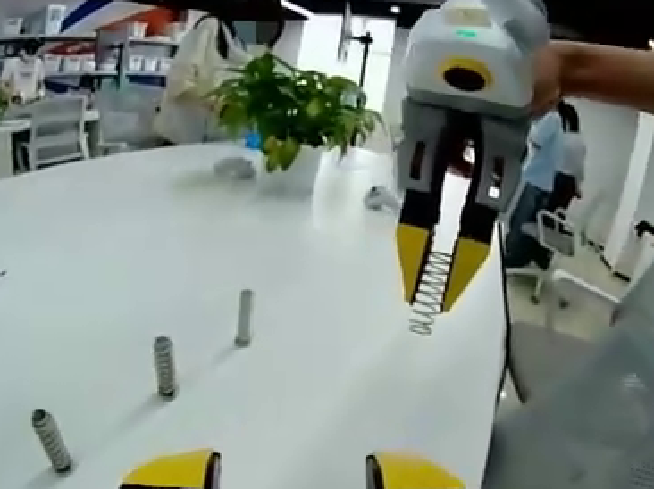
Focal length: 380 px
What's the z-distance of the surface at x=11, y=286 from the camera?
14 inches
Out of the surface at x=195, y=482 and the surface at x=538, y=250, which one is the farther away?
the surface at x=538, y=250
Which one is deeper in the image, the surface at x=490, y=104 or the surface at x=77, y=311?
the surface at x=77, y=311
